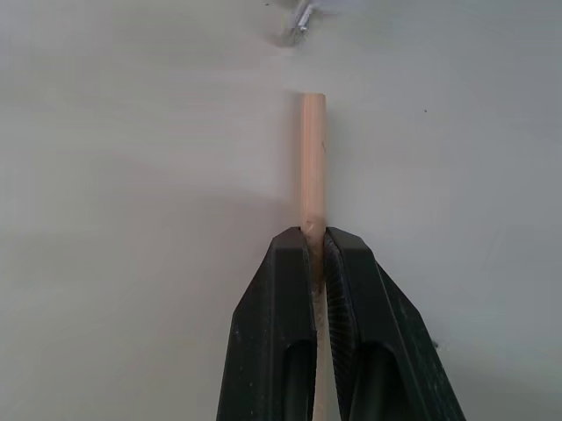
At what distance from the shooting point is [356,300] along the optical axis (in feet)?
0.217

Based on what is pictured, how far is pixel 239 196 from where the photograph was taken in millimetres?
101

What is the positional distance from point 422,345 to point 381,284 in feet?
0.044

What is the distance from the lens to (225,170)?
0.101 metres

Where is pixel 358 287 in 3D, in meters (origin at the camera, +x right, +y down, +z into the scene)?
(0.015, 0.015, 0.069)

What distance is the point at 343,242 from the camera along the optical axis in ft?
0.276

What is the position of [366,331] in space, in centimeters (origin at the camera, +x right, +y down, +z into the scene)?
(1.5, 2.1, 6.1)

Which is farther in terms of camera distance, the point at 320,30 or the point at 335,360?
the point at 320,30

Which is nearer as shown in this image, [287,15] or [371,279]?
[371,279]

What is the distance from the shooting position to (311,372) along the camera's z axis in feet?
0.198

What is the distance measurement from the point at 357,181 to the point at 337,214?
0.012 metres

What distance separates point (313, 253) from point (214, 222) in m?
0.030

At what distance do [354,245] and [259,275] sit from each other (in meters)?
0.024

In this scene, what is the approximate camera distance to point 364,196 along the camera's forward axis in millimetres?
103

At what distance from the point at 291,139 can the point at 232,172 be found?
0.067 ft

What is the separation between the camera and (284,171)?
102mm

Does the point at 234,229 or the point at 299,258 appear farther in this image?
the point at 234,229

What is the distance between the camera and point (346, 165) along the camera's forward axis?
0.103 meters

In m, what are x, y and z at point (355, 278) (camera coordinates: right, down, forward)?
(0.015, 0.013, 0.070)

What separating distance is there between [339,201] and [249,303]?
0.046m

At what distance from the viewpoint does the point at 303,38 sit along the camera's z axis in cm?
10.8
